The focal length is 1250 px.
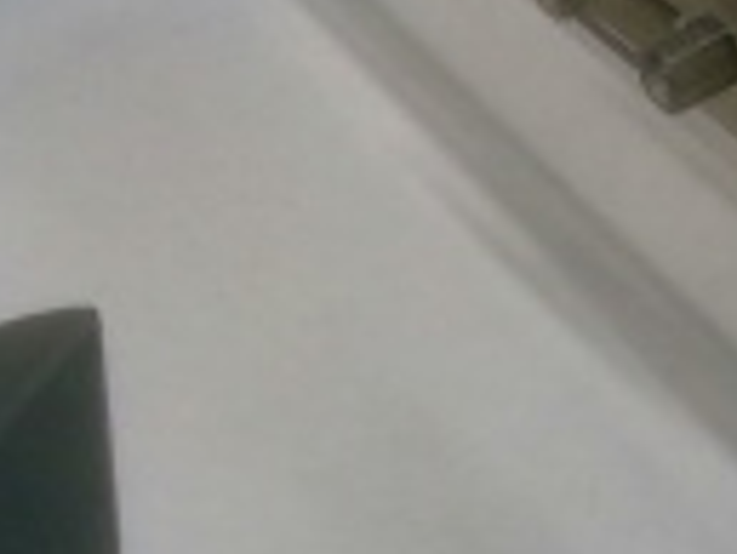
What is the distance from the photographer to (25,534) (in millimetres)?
84

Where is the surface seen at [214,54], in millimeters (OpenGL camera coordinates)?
(-30, 44, -249)

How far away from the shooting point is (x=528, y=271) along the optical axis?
202 mm

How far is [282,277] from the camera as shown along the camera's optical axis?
208mm

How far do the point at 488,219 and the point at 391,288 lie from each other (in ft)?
0.071

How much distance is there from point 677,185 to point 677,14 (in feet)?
0.164

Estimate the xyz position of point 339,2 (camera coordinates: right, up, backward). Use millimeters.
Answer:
(-5, 56, -255)

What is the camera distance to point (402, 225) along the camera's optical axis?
21.2cm

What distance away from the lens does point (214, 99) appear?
239 millimetres

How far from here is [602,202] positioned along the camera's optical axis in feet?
0.688

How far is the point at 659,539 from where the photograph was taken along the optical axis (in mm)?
167

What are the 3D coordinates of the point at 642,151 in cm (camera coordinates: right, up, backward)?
(4.9, 2.2, -21.7)

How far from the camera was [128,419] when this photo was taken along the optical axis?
0.193m

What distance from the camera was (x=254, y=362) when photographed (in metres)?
0.197
